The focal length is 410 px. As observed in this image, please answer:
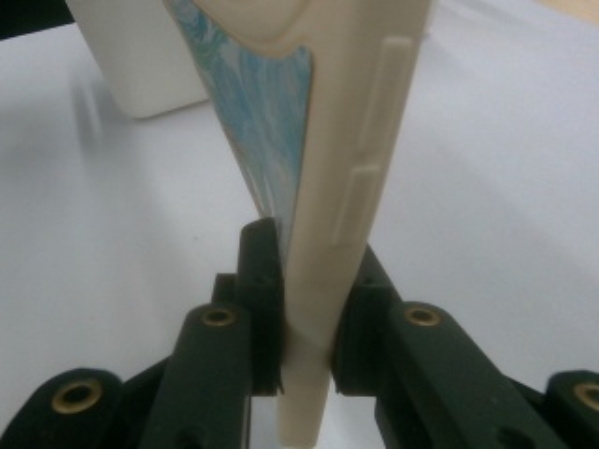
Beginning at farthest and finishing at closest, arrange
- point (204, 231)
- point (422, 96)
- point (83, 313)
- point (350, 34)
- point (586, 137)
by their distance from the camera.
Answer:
point (422, 96) > point (586, 137) > point (204, 231) > point (83, 313) > point (350, 34)

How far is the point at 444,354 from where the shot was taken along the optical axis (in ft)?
0.21

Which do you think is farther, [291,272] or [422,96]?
[422,96]

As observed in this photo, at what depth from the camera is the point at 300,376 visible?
0.09 metres

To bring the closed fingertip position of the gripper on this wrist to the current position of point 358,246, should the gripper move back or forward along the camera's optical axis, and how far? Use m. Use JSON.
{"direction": "back", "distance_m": 0.042}

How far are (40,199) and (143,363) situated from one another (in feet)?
0.47

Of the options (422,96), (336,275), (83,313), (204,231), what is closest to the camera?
(336,275)

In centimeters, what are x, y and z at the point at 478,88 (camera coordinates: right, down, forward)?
(12.6, -9.7, 30.1)

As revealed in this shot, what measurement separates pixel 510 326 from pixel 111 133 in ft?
0.91

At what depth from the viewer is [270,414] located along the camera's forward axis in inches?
6.53

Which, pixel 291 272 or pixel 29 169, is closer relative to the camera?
pixel 291 272

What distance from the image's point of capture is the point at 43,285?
206 millimetres

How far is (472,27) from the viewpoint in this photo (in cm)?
36.0

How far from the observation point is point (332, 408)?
0.17 metres

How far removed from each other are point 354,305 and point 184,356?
0.108 feet

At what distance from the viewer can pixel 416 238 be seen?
8.59 inches

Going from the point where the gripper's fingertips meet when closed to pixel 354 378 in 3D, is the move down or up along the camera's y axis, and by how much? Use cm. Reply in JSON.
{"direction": "down", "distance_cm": 2.4}

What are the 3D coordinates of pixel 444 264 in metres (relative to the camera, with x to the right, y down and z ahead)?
(0.071, 0.020, 0.208)

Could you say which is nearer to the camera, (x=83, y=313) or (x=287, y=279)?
(x=287, y=279)

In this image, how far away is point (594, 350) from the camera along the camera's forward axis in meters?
0.18

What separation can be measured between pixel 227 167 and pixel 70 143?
12.7cm

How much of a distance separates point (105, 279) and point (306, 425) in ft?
0.49

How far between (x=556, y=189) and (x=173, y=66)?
0.813ft

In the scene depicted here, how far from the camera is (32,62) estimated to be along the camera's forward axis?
369 mm

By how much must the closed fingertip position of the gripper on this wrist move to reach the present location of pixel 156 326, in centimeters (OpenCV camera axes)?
(-6.7, 4.3, 7.7)

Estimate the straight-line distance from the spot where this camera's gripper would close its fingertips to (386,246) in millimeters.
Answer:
113

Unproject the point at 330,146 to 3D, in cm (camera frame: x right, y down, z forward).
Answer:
(0.4, -1.1, 5.9)
